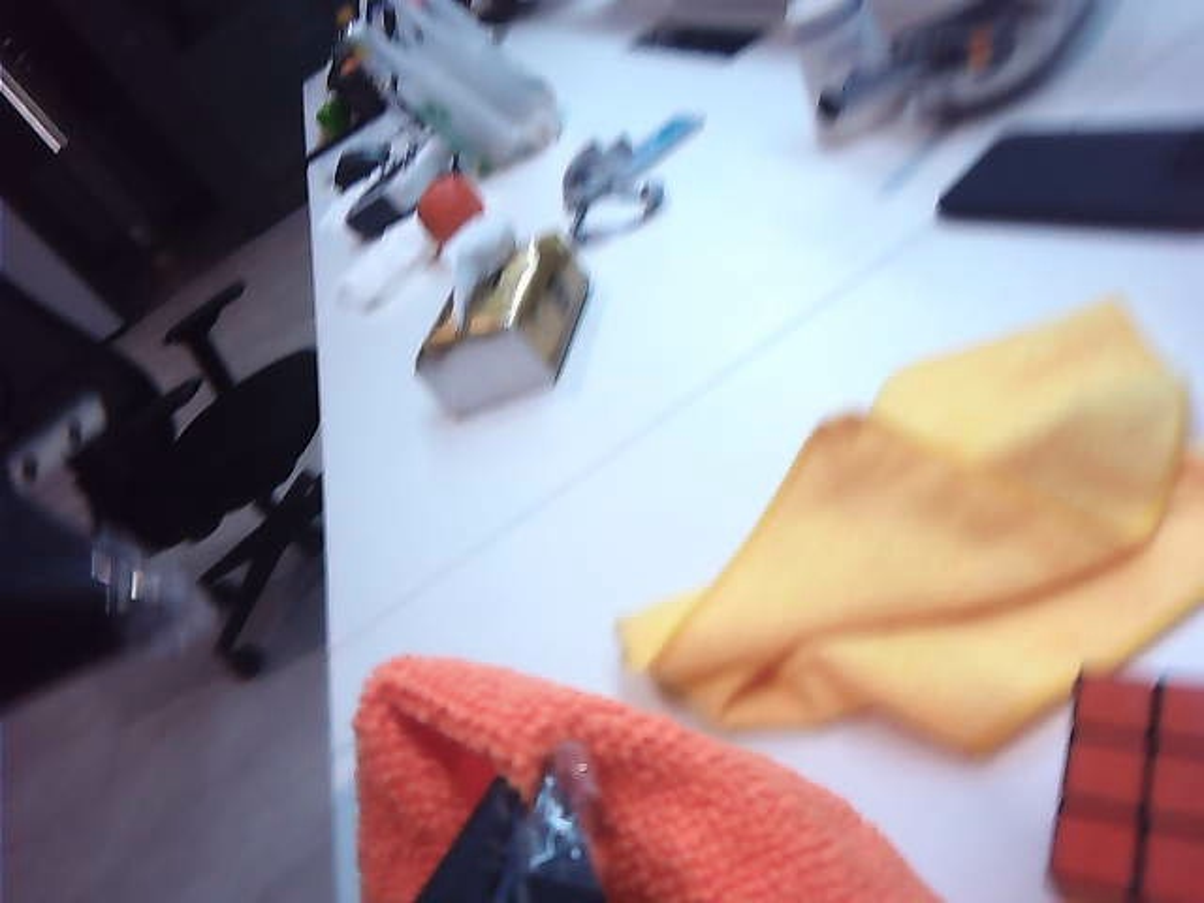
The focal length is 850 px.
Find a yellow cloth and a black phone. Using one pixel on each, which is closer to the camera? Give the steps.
Yellow cloth: at (950, 550), depth ≈ 32.2 cm
Black phone: at (1139, 177), depth ≈ 43.9 cm
Compare the depths: 32.2 < 43.9
Closer: yellow cloth
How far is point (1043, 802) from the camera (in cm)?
26.7
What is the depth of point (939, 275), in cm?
48.6
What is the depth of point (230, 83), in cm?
481.6
